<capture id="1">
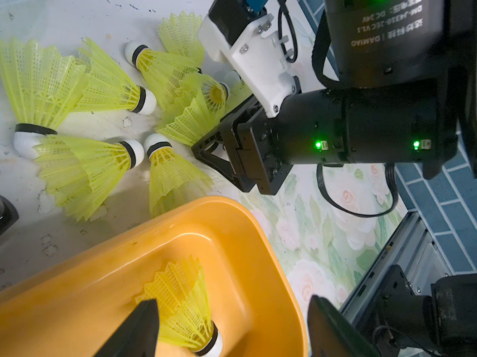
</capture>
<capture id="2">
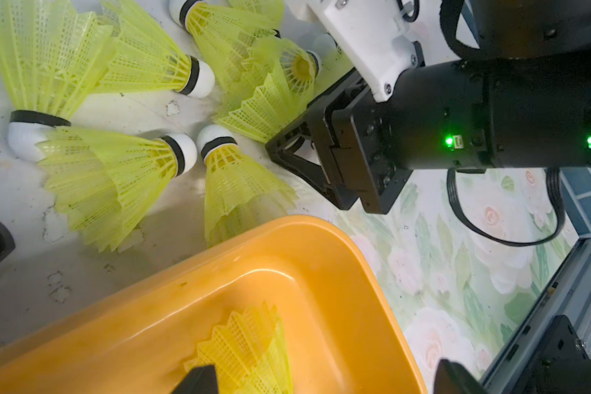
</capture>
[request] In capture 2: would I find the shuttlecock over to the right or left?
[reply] left
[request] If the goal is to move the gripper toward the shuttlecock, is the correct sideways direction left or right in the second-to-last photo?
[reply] left
